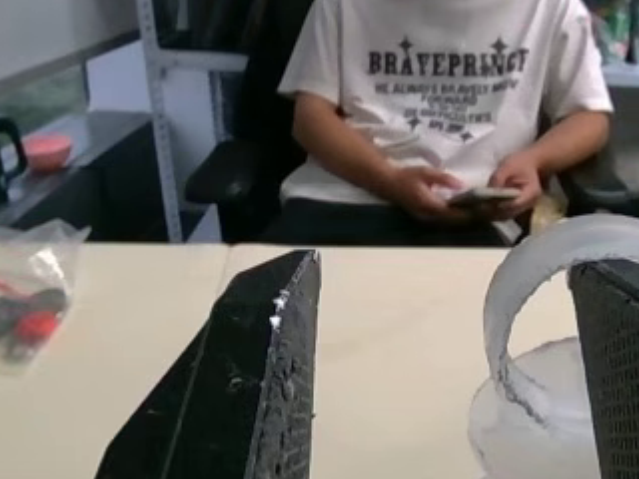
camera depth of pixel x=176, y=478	6.5 centimeters
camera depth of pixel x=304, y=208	122.5 centimeters
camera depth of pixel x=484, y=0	122.2 centimeters
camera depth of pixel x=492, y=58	123.5 centimeters
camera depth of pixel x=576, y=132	122.6 centimeters
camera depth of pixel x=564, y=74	126.6 centimeters
